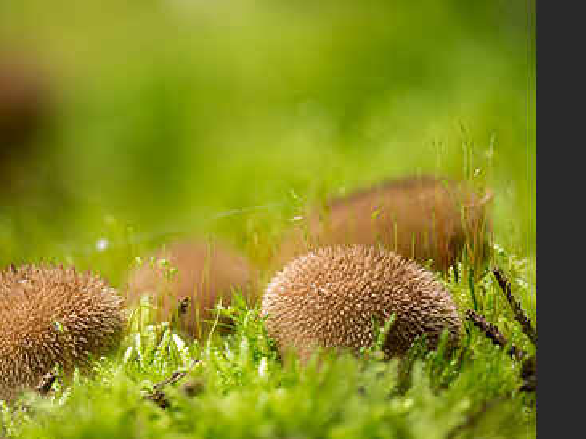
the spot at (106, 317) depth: 0.20 meters
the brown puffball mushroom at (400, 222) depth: 0.22 meters
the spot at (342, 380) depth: 0.17 meters
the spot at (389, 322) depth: 0.18 meters
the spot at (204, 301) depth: 0.22 meters
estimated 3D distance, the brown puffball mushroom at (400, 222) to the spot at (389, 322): 0.05 meters
